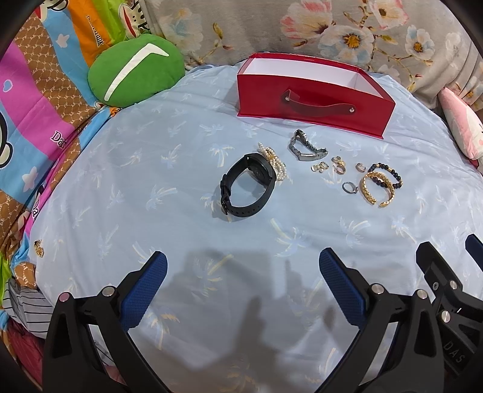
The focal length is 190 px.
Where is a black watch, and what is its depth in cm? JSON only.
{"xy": [254, 161], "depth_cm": 22.7}
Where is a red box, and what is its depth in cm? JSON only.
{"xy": [301, 88], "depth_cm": 28.3}
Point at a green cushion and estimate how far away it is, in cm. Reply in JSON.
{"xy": [155, 73], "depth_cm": 48.7}
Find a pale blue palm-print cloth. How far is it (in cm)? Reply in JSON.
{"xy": [244, 313], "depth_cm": 15.8}
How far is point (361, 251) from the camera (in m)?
0.180
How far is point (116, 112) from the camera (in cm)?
47.4
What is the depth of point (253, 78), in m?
0.288
